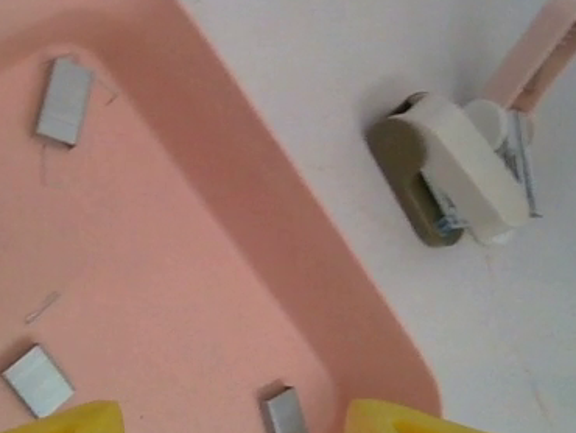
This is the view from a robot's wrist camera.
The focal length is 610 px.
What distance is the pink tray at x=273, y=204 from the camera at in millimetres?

193

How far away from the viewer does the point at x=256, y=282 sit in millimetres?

217

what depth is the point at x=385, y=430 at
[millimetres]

80

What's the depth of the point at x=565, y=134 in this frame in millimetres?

361

